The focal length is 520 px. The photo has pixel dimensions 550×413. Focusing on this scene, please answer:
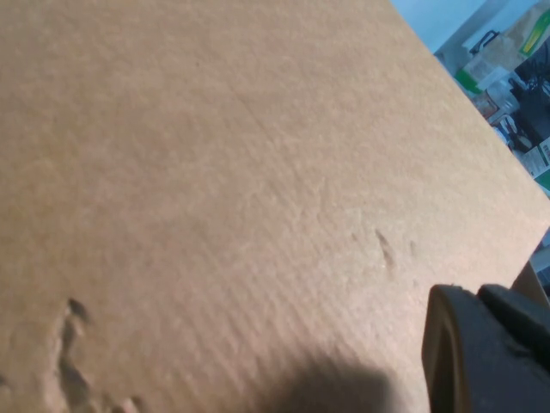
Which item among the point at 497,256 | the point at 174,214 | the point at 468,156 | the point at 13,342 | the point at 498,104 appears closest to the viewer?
the point at 13,342

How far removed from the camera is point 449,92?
21.2 cm

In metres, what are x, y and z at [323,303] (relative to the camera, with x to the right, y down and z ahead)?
(0.010, 0.018, 0.105)

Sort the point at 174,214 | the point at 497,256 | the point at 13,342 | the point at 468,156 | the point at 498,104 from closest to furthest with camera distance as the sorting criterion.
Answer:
the point at 13,342 → the point at 174,214 → the point at 497,256 → the point at 468,156 → the point at 498,104

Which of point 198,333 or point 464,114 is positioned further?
point 464,114

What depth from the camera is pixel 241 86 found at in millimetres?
131

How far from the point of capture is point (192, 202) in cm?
9.9

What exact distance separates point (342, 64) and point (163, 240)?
0.106 metres

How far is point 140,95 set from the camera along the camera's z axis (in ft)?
0.354

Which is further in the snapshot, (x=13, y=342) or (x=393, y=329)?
(x=393, y=329)

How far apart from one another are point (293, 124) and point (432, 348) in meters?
0.066

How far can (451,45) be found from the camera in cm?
116.5

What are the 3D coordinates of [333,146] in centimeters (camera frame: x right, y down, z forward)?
(1.7, -1.7, 14.1)

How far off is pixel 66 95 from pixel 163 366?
53 millimetres

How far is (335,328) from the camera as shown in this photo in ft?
0.339

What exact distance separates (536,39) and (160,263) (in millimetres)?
1200

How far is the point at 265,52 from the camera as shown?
14.7 centimetres

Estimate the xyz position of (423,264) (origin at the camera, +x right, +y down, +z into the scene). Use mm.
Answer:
(39, 14, 134)

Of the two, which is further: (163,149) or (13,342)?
(163,149)

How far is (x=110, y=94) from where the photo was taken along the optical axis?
10.3 centimetres

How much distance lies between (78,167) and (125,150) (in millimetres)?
11

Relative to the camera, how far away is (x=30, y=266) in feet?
0.245

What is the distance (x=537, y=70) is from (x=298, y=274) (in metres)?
1.363
